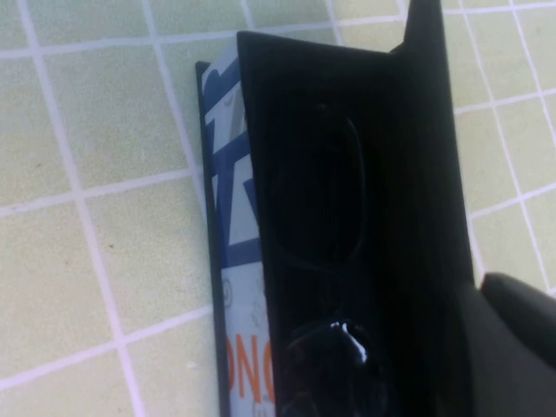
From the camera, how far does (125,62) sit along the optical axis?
0.18m

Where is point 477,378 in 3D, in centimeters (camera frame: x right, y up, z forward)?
(2.8, -2.2, 7.5)

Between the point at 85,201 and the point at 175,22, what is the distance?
0.07 meters

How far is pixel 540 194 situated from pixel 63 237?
0.22 m

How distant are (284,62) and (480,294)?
0.10 metres

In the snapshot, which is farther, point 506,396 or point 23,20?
point 23,20

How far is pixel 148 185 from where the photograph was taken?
0.18 meters

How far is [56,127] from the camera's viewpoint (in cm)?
17.0

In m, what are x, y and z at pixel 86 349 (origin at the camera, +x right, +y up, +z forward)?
(-0.058, -0.040, 0.163)

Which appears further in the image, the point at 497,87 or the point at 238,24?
the point at 497,87

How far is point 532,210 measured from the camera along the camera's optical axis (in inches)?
9.99

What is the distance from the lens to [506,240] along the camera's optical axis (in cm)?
24.3

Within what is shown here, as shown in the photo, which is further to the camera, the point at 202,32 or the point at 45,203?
the point at 202,32

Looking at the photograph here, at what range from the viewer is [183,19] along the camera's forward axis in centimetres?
19.6

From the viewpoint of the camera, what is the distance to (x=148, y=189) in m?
0.18

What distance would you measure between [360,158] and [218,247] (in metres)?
0.06

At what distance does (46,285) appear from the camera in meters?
0.16
